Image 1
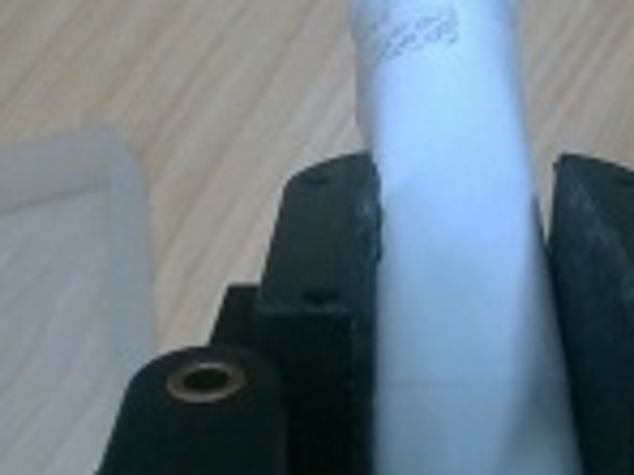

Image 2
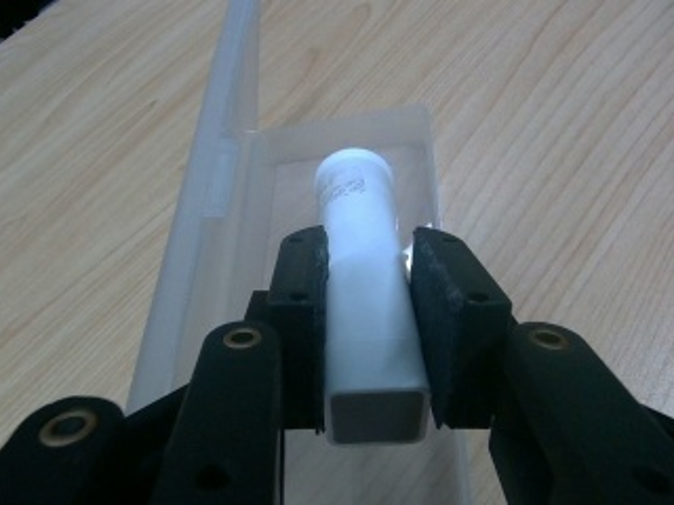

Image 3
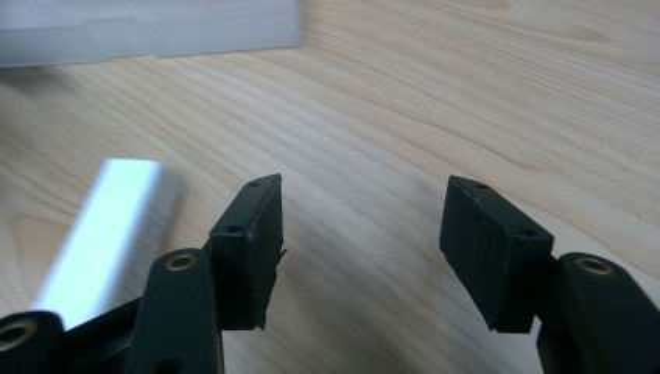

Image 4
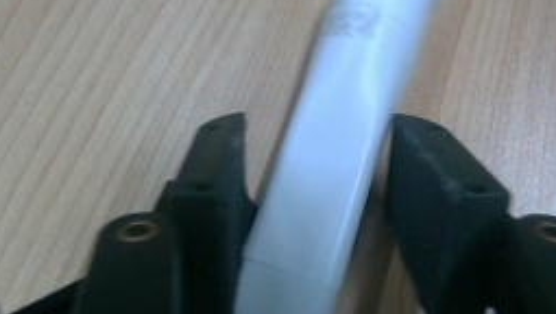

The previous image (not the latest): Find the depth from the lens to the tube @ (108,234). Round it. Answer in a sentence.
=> The distance from the camera to the tube @ (108,234) is 0.10 m.
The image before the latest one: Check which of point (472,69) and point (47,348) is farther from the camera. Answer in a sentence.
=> Out of point (472,69) and point (47,348), the one further from the camera is point (472,69).
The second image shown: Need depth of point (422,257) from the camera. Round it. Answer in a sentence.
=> Along the camera's viewing axis, point (422,257) is 0.09 m out.
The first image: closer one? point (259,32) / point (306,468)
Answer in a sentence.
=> Comparing how far point (259,32) and point (306,468) are from the camera, the nearer is point (306,468).
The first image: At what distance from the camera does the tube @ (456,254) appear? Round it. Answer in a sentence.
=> The distance from the camera to the tube @ (456,254) is 0.10 m.
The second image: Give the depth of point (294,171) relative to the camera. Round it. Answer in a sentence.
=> In camera coordinates, point (294,171) has a depth of 0.20 m.
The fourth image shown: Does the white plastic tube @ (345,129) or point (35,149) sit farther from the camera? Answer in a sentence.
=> Between the white plastic tube @ (345,129) and point (35,149), the more distant from the lens is point (35,149).
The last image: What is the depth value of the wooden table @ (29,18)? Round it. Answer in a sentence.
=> The z-distance from the camera to the wooden table @ (29,18) is 0.15 m.
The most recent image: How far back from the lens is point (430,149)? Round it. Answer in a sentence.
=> Measured from the camera, point (430,149) is 0.08 m away.
